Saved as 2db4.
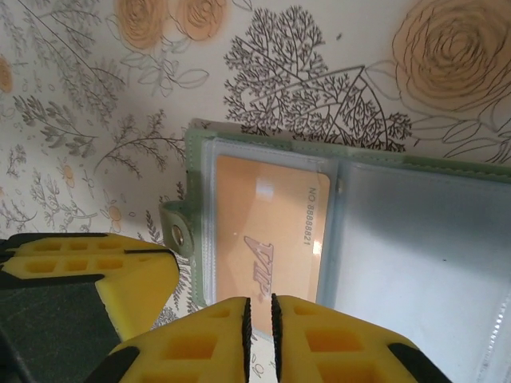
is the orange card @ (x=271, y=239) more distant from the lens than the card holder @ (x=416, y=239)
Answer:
yes
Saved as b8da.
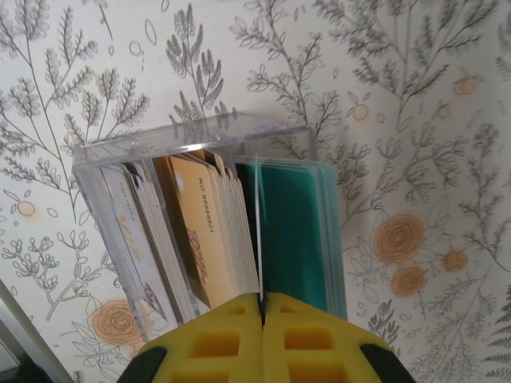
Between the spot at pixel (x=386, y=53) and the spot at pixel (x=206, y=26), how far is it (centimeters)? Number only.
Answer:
10.1
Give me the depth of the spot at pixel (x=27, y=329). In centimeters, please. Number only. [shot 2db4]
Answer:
10.2
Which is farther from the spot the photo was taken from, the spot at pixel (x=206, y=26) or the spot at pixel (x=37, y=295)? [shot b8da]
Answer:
spot at pixel (x=37, y=295)
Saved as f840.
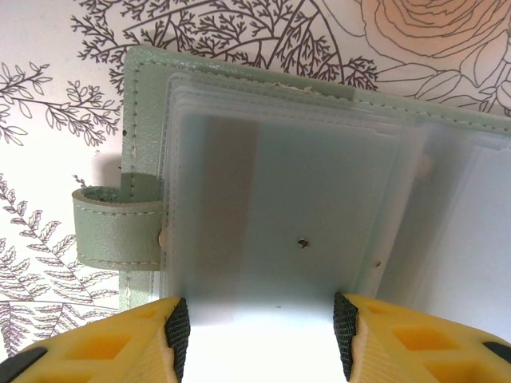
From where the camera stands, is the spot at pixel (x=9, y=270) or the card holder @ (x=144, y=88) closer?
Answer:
card holder @ (x=144, y=88)
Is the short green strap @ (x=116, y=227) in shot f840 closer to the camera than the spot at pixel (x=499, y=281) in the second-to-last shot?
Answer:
yes
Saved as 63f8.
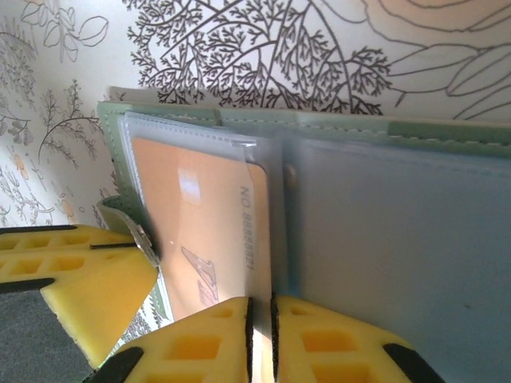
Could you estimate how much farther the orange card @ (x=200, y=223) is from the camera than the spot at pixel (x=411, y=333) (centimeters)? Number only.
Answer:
2.7
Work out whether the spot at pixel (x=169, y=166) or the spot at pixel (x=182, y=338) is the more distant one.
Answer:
spot at pixel (x=169, y=166)
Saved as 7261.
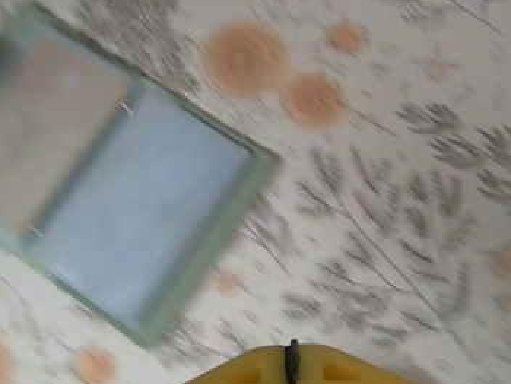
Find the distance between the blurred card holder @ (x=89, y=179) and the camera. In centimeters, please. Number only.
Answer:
27.3
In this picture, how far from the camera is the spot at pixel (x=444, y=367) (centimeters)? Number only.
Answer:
25.9
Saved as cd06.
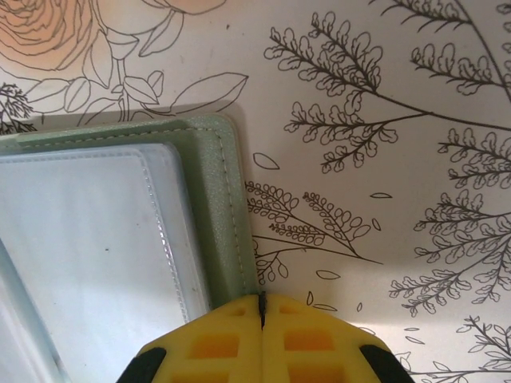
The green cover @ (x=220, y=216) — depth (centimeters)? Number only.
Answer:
8.0
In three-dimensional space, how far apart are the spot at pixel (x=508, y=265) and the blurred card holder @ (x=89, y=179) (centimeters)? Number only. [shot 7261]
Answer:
20.1
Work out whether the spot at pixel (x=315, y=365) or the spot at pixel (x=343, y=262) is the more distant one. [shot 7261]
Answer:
spot at pixel (x=343, y=262)
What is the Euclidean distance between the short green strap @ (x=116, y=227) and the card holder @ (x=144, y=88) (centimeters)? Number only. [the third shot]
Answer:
3.9
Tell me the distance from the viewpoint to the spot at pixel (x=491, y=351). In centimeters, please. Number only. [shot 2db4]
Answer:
10.4
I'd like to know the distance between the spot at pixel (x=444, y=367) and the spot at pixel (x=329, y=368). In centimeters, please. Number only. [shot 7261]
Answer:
19.8
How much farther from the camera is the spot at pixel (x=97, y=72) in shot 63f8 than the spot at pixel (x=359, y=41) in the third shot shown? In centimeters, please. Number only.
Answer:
4.0
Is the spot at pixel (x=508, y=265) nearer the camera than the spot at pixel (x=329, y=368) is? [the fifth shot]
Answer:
no
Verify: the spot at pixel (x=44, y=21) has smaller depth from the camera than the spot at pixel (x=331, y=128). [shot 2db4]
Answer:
no
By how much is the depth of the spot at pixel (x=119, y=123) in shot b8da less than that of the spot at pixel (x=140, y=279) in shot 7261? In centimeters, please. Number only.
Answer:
9.5
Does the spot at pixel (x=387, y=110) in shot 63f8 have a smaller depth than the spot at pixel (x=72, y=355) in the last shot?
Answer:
yes
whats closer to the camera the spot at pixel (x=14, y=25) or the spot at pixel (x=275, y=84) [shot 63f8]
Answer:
spot at pixel (x=275, y=84)
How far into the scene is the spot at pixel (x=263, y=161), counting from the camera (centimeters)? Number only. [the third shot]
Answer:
7.9
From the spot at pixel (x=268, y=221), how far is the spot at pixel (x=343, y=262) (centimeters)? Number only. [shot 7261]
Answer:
4.1
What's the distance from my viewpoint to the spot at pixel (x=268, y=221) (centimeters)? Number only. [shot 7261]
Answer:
27.3
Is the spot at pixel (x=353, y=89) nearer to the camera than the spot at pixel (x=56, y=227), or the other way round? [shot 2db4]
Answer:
spot at pixel (x=353, y=89)
